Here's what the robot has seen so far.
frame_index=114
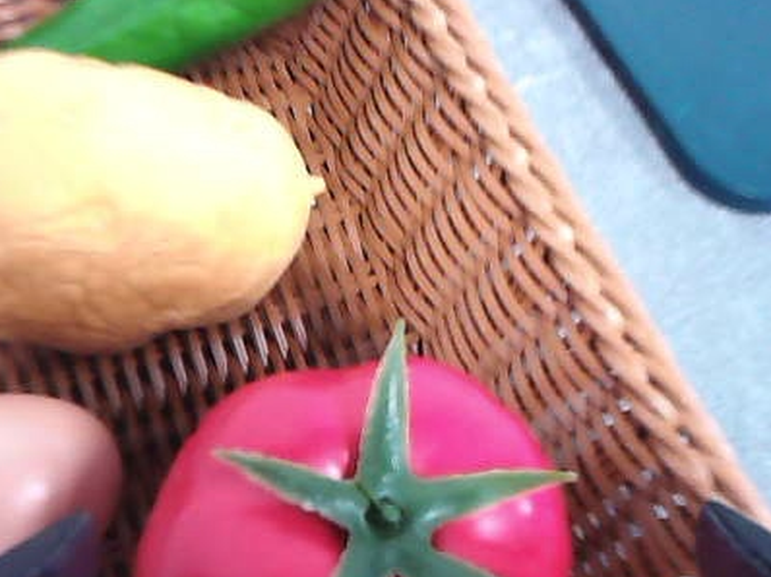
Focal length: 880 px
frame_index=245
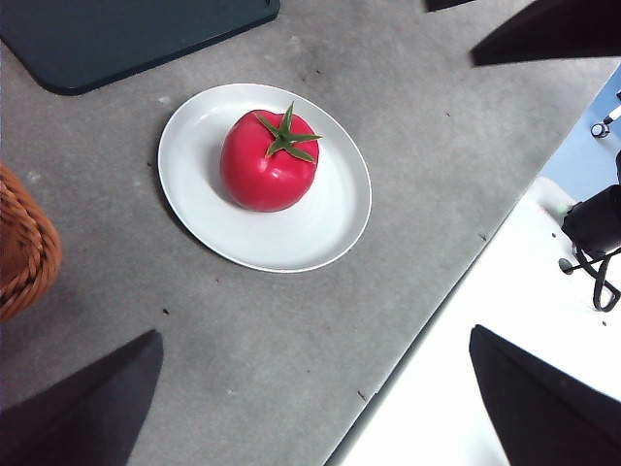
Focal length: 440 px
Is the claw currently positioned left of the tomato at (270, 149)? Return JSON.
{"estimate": false}
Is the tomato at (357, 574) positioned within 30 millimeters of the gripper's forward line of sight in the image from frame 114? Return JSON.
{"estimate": true}
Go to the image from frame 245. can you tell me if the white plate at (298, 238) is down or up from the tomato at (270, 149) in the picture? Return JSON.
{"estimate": "down"}
